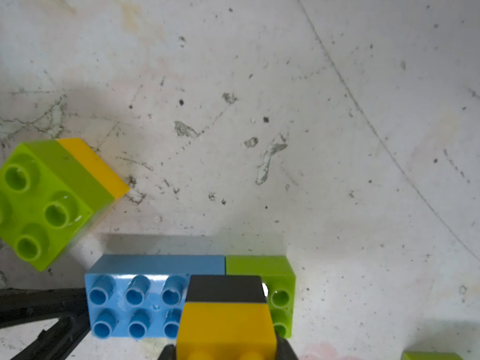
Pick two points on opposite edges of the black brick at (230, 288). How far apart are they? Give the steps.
True size ≈ 3.0 cm
Edge pixels: (188, 288), (263, 289)
Size in pixels = √((263 - 188)² + (289 - 288)²) = 75 px
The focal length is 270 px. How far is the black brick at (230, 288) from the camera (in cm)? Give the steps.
Distance = focal length × true size / size in pixels = 270 × 3.0 / 75 = 10.8 cm
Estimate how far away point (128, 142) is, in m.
0.124
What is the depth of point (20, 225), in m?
0.093
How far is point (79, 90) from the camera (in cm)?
11.8
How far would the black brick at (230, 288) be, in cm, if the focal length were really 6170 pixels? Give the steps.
Distance = focal length × true size / size in pixels = 6170 × 3.0 / 75 = 246.8 cm
